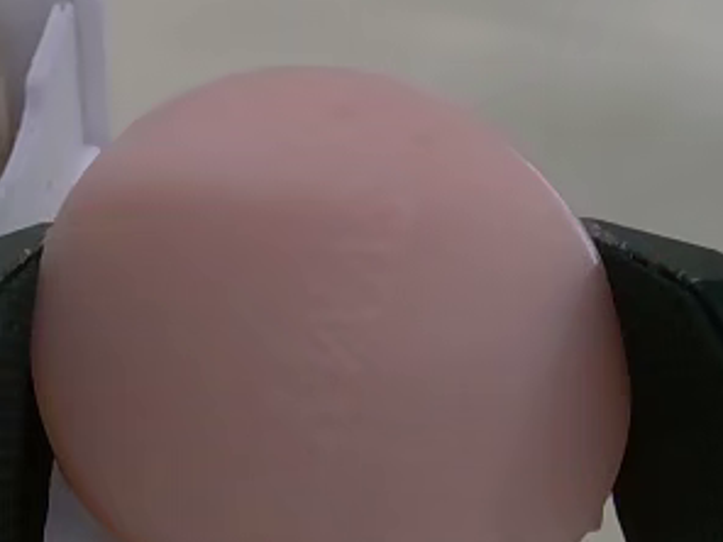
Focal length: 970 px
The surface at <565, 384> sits 9.0 cm from the camera.
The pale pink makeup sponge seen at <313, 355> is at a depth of 8.5 cm.
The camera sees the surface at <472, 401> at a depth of 8.6 cm.
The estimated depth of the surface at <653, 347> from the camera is 8.9 cm.
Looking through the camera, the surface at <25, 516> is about 8.4 cm away.
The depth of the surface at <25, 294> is 8.5 cm.
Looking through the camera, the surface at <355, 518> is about 8.2 cm away.
